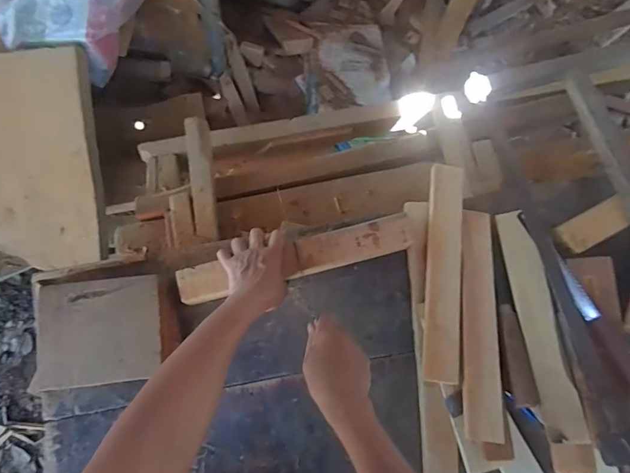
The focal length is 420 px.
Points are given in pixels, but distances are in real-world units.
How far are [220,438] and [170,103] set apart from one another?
1.19 metres

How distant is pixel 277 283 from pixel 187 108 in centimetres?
108.4

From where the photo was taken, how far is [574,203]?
26.03 inches

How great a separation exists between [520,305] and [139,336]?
53.7 centimetres

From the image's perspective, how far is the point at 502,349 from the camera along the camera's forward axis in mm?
583

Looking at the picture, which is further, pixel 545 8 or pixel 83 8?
pixel 545 8

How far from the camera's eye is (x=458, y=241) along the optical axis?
2.079 ft

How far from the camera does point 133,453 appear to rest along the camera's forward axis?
0.996ft

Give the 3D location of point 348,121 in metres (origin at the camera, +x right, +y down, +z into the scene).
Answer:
(0.065, -0.229, 0.864)

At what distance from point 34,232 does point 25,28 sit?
0.48m

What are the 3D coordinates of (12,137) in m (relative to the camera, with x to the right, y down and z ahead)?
(-0.785, -0.256, 1.057)

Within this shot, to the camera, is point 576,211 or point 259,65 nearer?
point 576,211

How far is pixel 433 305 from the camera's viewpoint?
0.60 m

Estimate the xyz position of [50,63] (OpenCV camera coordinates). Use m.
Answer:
(-0.623, -0.406, 0.977)

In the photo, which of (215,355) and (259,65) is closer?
(215,355)

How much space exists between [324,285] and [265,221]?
0.18m

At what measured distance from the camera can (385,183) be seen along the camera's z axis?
0.76 metres

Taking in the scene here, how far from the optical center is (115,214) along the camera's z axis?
1.24m

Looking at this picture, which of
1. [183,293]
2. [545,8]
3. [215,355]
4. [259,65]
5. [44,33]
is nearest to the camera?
[215,355]

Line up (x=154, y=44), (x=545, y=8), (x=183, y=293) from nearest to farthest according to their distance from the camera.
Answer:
(x=183, y=293) < (x=154, y=44) < (x=545, y=8)

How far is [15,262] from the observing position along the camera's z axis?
125.0cm

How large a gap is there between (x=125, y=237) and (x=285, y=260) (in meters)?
0.33

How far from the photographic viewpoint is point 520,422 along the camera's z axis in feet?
2.03
